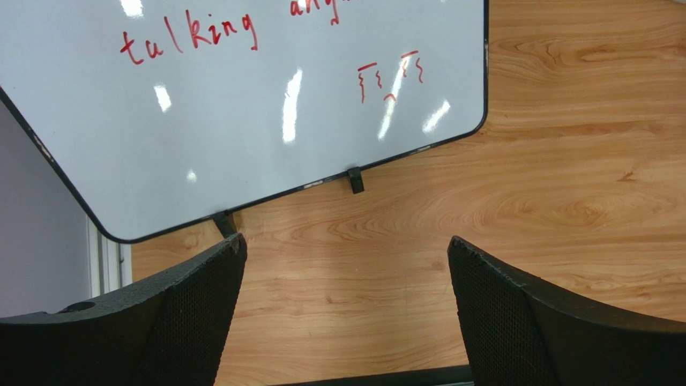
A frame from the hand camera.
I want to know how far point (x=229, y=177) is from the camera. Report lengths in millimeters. 342 millimeters.
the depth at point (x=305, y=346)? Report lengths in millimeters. 395 millimeters.
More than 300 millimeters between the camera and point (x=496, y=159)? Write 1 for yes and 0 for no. 1
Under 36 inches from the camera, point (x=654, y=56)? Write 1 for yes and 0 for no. 1
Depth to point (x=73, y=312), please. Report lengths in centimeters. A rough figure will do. 6 centimeters.
